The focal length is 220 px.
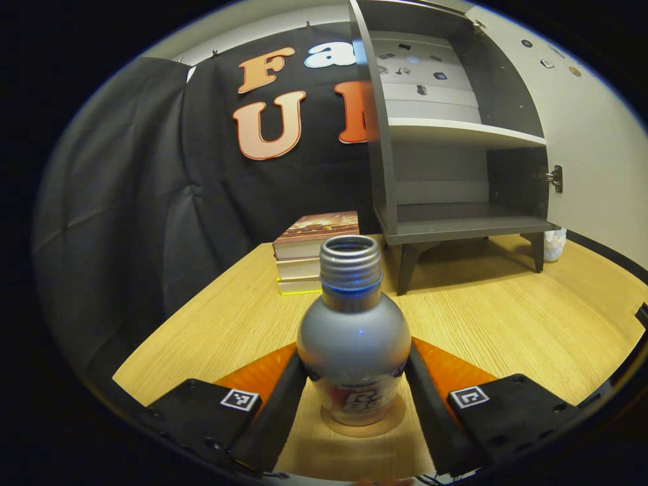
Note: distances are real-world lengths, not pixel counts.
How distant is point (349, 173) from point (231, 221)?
0.550m

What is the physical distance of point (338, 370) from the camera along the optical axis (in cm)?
8.8

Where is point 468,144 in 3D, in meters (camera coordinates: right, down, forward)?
(0.336, -0.277, 0.382)

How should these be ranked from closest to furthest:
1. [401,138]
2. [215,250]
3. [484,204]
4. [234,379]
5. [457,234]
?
[234,379]
[457,234]
[401,138]
[484,204]
[215,250]

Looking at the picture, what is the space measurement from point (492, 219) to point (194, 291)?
104.8 centimetres

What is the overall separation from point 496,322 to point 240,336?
415 millimetres

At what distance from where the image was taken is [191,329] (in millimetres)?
332

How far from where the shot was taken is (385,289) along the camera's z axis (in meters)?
0.409

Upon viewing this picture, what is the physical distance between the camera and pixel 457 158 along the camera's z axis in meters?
0.472

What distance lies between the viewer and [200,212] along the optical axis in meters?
0.821

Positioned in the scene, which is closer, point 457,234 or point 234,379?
point 234,379

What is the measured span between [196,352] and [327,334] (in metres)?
0.321

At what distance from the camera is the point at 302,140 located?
0.708 meters

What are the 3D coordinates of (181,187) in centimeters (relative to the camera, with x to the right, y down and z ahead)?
(-61.7, -26.2, 74.8)

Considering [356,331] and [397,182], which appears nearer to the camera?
[356,331]

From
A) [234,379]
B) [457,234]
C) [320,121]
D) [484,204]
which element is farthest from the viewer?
[320,121]

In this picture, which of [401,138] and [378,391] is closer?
[378,391]

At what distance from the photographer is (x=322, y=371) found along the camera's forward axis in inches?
3.65

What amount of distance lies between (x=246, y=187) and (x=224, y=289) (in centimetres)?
50.8

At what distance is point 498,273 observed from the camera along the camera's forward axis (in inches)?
13.92

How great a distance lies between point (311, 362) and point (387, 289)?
1.109 feet

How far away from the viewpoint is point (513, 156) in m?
0.330

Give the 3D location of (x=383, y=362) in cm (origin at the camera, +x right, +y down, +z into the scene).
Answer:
(2.7, 6.6, 8.7)
